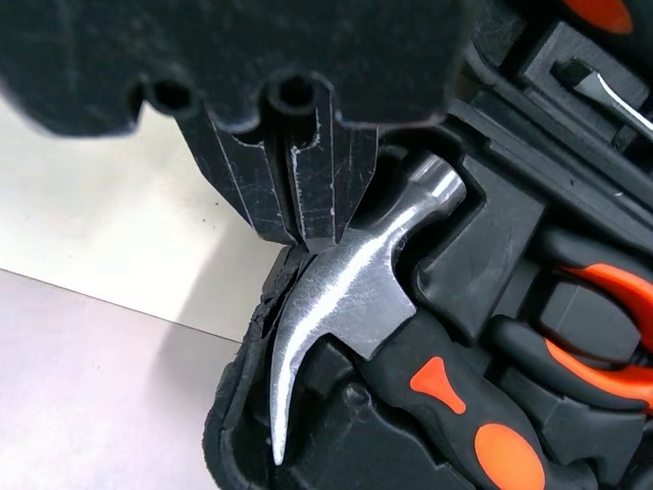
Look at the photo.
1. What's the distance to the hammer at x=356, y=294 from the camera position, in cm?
11.9 centimeters
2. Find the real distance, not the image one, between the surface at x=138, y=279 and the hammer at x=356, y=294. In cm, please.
8.8 centimeters
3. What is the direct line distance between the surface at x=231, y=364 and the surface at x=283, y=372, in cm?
1.7 centimeters
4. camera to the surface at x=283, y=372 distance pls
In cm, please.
11.5 centimeters
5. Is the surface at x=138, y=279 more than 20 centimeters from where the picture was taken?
no
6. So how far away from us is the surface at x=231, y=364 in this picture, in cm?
12.0 centimeters
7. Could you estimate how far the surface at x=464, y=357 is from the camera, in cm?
14.0 centimeters
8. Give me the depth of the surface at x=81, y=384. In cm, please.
17.0 centimeters
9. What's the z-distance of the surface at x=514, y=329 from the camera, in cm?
13.7 centimeters
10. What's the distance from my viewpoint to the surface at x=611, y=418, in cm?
14.3 centimeters
